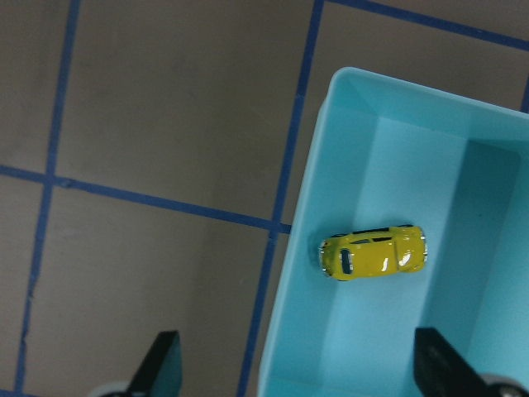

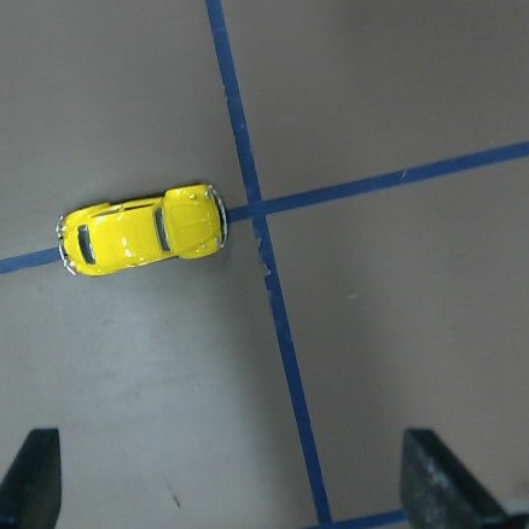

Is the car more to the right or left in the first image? right
